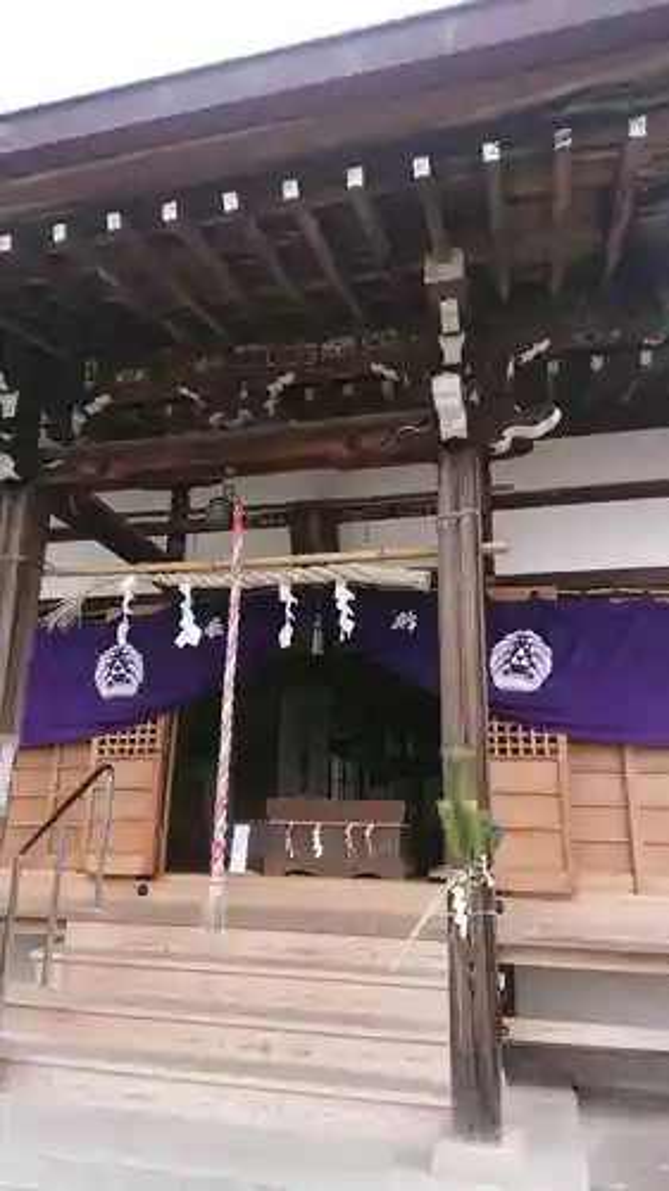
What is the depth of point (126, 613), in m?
4.793
